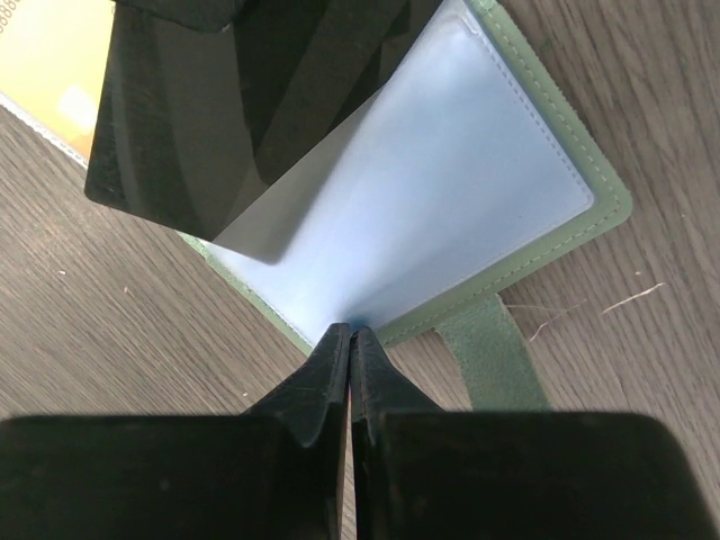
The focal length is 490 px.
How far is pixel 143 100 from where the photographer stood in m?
0.106

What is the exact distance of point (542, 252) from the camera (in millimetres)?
125

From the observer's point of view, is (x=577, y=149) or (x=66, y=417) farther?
(x=577, y=149)

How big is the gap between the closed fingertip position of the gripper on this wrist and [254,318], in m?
0.033

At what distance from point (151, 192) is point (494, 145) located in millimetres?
84

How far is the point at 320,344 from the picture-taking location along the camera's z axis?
12.3cm

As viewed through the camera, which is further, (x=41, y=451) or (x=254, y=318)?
(x=254, y=318)

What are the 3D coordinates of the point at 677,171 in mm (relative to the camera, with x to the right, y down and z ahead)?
(75, -23, 115)

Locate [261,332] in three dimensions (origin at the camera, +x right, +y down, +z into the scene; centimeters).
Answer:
(-3.3, 2.1, 16.3)

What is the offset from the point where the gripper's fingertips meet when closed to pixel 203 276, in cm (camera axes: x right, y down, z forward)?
(-4.6, -1.8, 0.6)

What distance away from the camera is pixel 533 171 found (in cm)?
11.4

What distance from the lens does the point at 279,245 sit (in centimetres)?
13.5

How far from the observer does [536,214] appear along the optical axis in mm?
119

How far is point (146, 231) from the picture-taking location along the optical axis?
0.493 ft

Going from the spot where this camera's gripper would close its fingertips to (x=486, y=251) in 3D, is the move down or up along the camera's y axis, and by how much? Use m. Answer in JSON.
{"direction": "up", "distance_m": 0.025}

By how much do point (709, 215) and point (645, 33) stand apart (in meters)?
0.047

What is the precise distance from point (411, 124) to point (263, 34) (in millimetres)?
37

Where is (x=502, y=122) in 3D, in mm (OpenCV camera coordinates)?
(32, -33, 110)

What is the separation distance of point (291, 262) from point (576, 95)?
0.083 meters

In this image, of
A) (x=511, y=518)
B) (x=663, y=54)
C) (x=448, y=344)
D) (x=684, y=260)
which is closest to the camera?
(x=511, y=518)

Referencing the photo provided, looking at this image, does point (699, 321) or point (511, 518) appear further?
point (699, 321)

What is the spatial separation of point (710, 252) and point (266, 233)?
4.56 inches

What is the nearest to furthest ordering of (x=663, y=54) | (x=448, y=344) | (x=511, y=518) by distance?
(x=511, y=518) → (x=663, y=54) → (x=448, y=344)

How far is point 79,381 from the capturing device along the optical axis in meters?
0.194

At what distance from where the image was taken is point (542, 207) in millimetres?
118

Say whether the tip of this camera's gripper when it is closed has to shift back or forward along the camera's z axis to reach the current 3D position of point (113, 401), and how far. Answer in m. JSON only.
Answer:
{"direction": "forward", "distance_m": 0.047}
